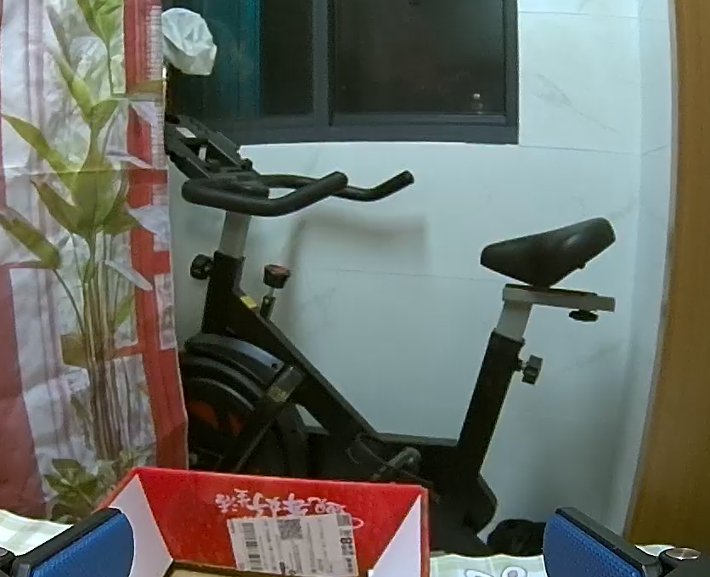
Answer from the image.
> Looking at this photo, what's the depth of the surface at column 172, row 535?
Around 632 mm.
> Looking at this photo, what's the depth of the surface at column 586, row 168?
Around 1304 mm.
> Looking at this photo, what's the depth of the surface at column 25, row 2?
Around 811 mm.
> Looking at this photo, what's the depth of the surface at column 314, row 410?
Around 1292 mm.
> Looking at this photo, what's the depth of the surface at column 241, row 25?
Around 1722 mm.
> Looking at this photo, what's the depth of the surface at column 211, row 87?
Around 1748 mm.
